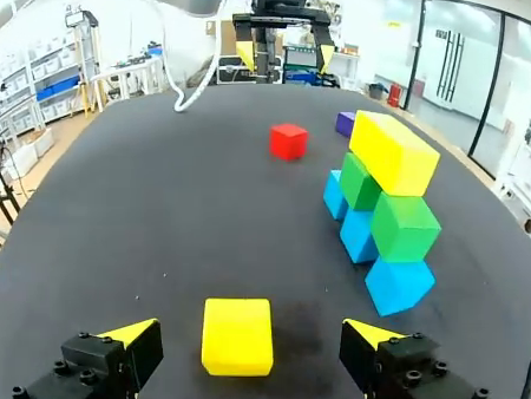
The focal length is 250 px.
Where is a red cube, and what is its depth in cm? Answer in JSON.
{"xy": [288, 137], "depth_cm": 24.5}
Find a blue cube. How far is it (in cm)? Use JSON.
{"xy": [398, 285], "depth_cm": 12.2}
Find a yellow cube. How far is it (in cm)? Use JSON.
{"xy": [237, 350], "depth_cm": 9.4}
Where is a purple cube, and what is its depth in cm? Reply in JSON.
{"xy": [345, 119], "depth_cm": 31.7}
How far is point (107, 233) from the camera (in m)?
0.177
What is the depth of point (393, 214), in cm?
11.7
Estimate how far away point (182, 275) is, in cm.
15.4
